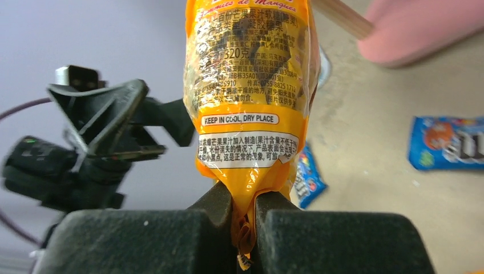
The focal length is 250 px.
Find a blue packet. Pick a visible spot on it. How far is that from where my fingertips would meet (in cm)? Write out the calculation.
Where the fingertips would meet: pixel (243, 166), depth ≈ 15.0 cm
Blue packet: pixel (447, 137), depth ≈ 24.8 cm
Forward = object depth - fingertip depth = 24.8 - 15.0 = 9.8 cm
Right of the fingertips ≈ 20.5 cm
Down from the fingertips ≈ -1.9 cm
Total distance = √(forward² + right² + down²) = √(9.8² + 20.5² + (-1.9)²) = 22.8 cm
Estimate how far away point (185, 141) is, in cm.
31.3
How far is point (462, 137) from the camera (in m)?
0.234
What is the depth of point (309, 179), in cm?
42.2
